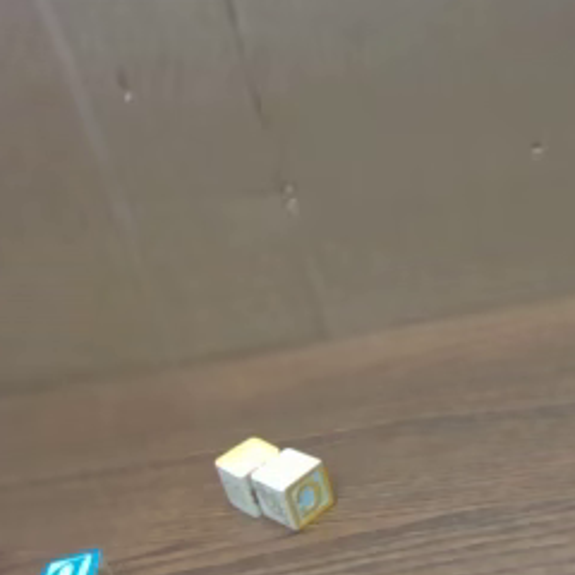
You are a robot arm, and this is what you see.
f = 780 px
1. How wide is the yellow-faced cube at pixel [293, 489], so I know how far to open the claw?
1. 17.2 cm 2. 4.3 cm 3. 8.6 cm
2
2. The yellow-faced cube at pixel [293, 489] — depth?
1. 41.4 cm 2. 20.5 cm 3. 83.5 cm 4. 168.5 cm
1
